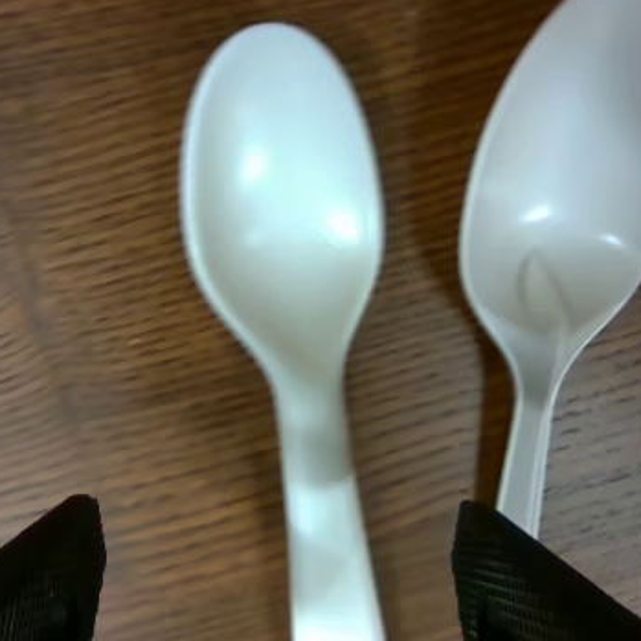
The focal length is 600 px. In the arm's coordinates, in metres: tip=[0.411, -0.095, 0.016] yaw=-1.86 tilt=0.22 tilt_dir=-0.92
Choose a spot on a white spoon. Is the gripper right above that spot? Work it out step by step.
White spoon: pixel (583, 144)
Spot straight below the gripper: (259, 448)
Error right in the picture ≈ 0.050 m
Error up in the picture ≈ 0.060 m
Picture right, in the arm's axes = (cos(yaw), sin(yaw)) = (cos(-1.86), sin(-1.86)) = (-0.285, -0.958)
Picture up, in the arm's axes = (-sin(yaw), cos(yaw)) = (0.958, -0.285)
Move = error right × picture right + error up × picture up = 0.050 × (-0.285, -0.958) + 0.060 × (0.958, -0.285) = (0.043, -0.065) m
New position = tip + move = (0.411, -0.095) + (0.043, -0.065) = (0.454, -0.160) m
Distance to move = √(0.043² + (-0.065)²) = 0.078 m
Lined up (within 0.02 m)? 0.078 ≥ 0.02, so no
